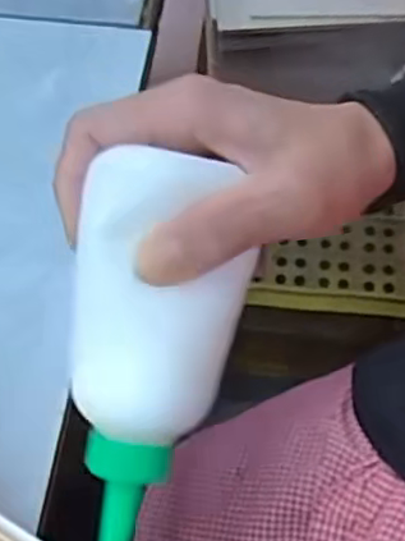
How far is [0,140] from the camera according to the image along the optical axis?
0.443 meters

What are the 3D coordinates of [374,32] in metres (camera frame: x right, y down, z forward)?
(0.124, -0.170, 0.531)

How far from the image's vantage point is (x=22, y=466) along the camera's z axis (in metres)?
0.371

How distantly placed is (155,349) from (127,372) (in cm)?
1.2

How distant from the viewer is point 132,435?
276 mm

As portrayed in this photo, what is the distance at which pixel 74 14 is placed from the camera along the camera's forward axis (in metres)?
0.463

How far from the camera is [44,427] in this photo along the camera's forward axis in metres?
0.375

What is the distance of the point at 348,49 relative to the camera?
553mm

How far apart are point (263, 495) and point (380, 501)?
0.274ft

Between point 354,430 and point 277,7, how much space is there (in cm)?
27.8

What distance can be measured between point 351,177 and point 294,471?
24.7cm

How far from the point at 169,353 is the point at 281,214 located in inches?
2.50

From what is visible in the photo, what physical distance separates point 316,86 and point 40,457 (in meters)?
0.379

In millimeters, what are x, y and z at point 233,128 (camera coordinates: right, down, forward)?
(11, -52, 277)

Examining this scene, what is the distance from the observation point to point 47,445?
1.223ft

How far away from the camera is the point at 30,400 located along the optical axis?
37.8 cm

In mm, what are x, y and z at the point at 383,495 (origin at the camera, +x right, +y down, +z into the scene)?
(98, 120, 419)

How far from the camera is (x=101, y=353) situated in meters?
0.272
